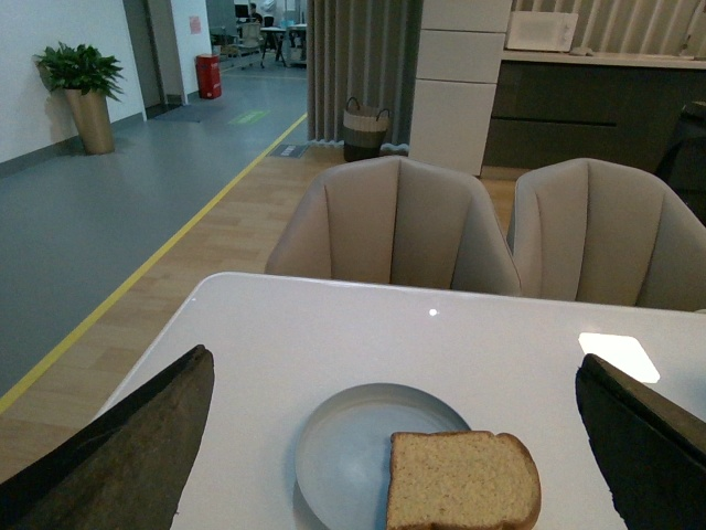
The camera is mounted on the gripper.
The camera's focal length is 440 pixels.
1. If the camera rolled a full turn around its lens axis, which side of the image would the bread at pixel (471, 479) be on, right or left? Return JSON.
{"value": "right"}
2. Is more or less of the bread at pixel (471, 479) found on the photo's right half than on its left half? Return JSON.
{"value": "more"}
